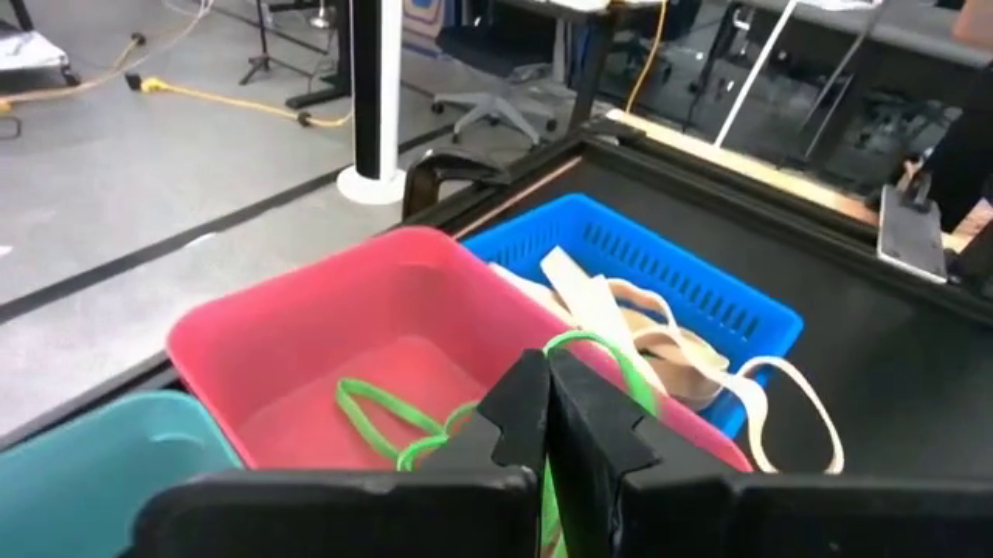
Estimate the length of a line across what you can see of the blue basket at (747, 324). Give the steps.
Real size ≈ 15.5 cm
Edge pixels: (514, 219), (792, 342)
Size in pixels = sqrt((792 - 514)^2 + (342 - 219)^2) = 304 px
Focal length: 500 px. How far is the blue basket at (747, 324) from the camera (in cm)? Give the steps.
Distance from the camera = focal length * real size / size in pixels = 500 * 15.5 / 304 = 25.5 cm
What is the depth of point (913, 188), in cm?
51.4
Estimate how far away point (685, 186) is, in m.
0.477
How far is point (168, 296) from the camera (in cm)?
134.5
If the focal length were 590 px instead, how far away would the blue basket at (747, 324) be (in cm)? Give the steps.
Distance from the camera = focal length * real size / size in pixels = 590 * 15.5 / 304 = 30.1 cm
